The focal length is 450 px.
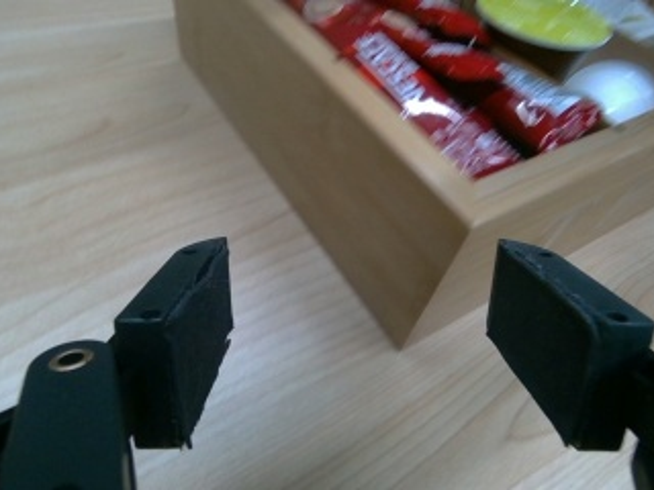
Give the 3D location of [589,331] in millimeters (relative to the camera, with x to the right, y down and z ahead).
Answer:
(37, 12, 63)

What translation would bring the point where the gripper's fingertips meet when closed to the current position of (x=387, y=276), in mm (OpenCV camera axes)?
(14, 4, 45)

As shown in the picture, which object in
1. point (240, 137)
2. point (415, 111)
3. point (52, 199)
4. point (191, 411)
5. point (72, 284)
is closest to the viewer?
point (191, 411)

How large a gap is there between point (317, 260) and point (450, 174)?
0.09 metres

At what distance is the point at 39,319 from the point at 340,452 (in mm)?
118

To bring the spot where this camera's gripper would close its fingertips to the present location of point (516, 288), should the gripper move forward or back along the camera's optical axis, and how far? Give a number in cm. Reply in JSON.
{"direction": "back", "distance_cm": 3.1}

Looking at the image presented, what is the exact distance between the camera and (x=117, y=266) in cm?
17.8

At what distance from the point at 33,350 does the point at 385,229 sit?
0.425 feet

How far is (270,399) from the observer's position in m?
0.15

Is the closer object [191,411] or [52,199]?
[191,411]

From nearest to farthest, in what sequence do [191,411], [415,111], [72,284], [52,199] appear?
[191,411] → [415,111] → [72,284] → [52,199]

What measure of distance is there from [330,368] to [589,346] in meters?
0.11

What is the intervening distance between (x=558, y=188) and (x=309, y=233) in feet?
0.34

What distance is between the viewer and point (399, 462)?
14.7cm

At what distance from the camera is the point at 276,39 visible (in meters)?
0.17

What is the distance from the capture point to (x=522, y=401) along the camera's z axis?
166mm

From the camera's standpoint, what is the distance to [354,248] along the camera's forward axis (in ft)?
0.57

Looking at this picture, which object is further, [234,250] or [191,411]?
[234,250]

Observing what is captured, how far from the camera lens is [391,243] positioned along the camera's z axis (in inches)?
5.85

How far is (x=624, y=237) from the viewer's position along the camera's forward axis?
0.746 ft

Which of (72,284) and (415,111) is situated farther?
(72,284)

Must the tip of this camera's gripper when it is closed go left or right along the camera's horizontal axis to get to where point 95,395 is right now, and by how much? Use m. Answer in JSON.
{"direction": "left", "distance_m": 0.034}

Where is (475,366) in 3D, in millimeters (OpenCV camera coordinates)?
(57, 47, 172)

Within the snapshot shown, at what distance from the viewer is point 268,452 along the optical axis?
144 millimetres

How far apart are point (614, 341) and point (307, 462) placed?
11.0 cm

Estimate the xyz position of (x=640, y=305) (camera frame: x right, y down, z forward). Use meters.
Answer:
(0.142, 0.027, 0.202)

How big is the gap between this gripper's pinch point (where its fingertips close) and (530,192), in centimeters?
5.6
